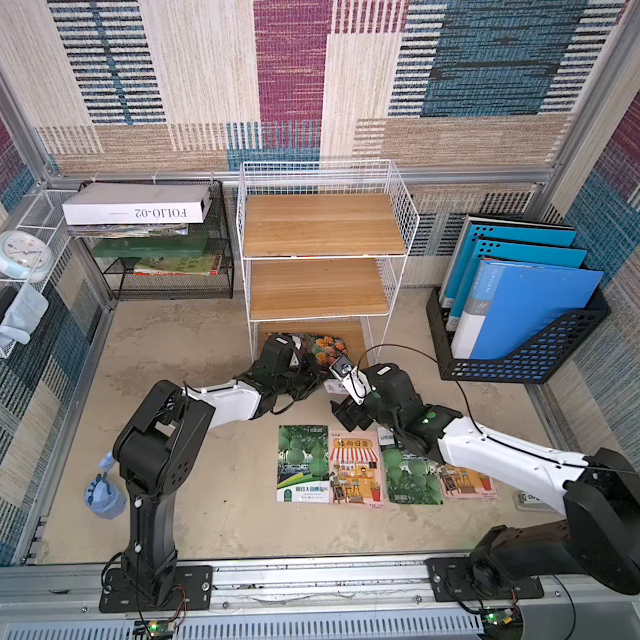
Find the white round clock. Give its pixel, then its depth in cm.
(21, 255), 76.0 cm
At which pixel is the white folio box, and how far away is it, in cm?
(147, 204), 80.7 cm
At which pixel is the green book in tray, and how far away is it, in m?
(192, 246), 1.033 m
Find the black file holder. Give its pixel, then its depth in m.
(536, 357), 0.940 m
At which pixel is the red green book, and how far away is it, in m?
(196, 265), 1.028 m
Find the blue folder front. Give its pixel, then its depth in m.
(510, 305), 0.889 m
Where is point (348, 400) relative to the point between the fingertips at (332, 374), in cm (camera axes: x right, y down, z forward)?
1.3, 3.2, -16.8
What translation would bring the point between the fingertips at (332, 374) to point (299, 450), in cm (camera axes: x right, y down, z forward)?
-7.7, 16.8, -3.2
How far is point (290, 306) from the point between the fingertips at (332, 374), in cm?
19.9
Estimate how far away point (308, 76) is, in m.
0.800
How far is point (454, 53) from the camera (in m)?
0.776
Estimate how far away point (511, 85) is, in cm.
82.6
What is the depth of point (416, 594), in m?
0.746
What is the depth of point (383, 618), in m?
0.721
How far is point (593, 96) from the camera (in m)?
0.823
